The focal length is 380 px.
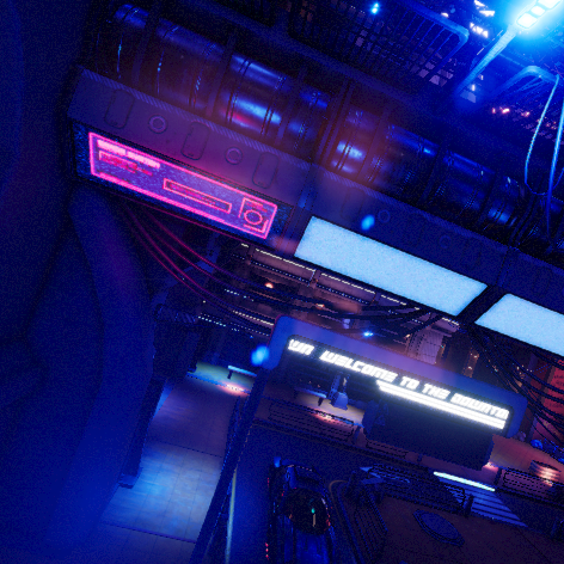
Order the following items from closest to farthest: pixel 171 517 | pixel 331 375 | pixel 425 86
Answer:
1. pixel 425 86
2. pixel 171 517
3. pixel 331 375

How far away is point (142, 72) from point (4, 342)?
254 inches

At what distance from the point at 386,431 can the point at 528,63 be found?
24.4 meters

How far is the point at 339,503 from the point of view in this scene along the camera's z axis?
50.3ft

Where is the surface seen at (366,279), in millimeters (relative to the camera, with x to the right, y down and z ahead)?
(2111, -80, 9280)

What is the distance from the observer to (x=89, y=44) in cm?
776

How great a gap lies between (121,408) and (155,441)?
7.02 m

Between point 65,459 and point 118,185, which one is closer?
point 118,185

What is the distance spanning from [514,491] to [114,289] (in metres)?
26.2

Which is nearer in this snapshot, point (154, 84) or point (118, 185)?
point (154, 84)

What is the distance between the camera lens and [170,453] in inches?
601

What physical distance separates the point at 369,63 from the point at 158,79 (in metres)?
4.40

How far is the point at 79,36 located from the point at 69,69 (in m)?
0.63

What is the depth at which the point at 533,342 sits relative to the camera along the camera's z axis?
382 inches

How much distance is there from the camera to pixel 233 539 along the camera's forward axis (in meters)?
12.0

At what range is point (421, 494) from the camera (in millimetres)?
18845

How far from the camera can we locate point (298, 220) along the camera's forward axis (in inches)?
329

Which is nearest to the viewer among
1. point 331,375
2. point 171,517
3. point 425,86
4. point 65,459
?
point 425,86

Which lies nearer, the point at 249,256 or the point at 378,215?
the point at 378,215

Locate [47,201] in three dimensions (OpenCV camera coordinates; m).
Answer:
(-4.82, -1.68, 8.49)

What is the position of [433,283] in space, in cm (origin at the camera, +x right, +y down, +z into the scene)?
(370, 4, 896)

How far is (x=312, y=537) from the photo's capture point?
11141mm

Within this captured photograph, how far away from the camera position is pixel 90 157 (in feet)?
27.6
